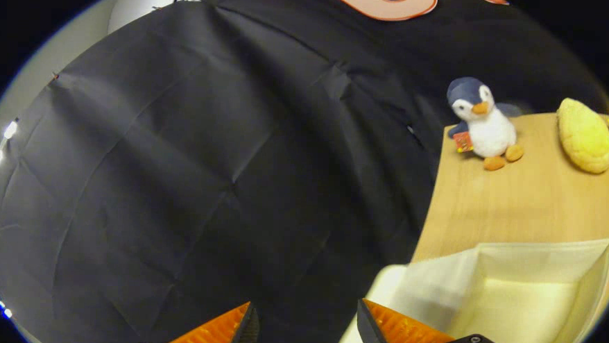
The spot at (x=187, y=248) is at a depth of 536mm.
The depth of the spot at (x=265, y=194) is 665mm.
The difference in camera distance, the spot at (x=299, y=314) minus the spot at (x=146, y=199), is 134mm.
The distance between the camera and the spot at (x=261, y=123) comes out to 687mm.
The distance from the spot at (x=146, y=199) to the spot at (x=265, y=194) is 351mm.
